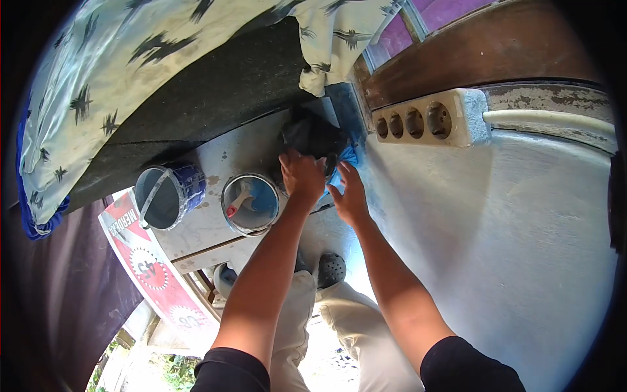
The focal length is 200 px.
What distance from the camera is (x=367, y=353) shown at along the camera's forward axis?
0.342 meters

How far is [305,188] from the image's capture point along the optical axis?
0.398 m

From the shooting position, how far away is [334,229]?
0.737m

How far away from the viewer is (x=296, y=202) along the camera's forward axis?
38.4cm

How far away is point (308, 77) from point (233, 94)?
0.441 feet

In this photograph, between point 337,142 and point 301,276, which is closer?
point 337,142

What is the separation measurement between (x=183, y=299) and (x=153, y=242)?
12.59 inches

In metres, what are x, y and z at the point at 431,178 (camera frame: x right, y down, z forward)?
(0.176, -0.036, 0.273)

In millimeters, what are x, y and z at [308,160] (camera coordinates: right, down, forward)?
(-19, -91, 432)

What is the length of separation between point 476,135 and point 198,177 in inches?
26.77

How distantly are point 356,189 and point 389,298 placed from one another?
0.811 ft

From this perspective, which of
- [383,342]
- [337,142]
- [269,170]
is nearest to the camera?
[383,342]

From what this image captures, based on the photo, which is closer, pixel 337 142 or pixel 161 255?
pixel 337 142

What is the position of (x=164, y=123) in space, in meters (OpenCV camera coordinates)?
(-0.253, -0.131, 0.241)

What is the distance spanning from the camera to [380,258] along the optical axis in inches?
14.35

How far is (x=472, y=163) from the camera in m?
0.174

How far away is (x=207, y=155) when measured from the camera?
0.590 meters

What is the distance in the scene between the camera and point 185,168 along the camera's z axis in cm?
50.8

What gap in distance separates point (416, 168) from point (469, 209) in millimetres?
125

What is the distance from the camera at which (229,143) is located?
1.941 feet

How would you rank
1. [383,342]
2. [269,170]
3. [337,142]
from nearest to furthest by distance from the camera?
[383,342] → [337,142] → [269,170]

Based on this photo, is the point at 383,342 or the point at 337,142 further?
the point at 337,142

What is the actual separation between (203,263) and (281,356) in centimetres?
55.1
